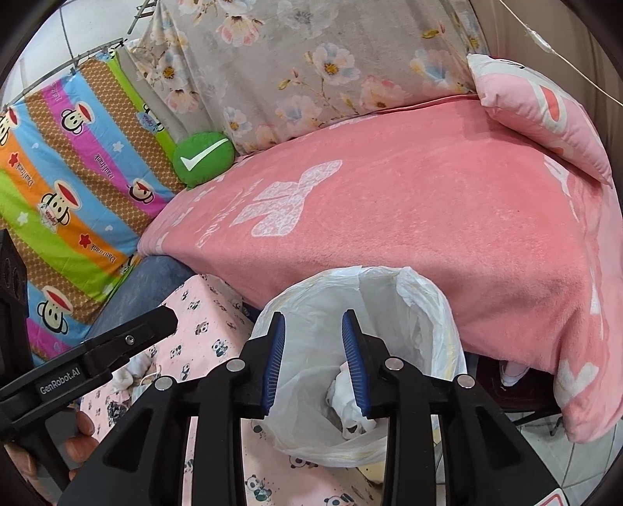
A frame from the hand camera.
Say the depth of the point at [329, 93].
about 73.1cm
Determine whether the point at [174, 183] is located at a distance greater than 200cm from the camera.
no
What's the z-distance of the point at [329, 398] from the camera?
about 39.0cm
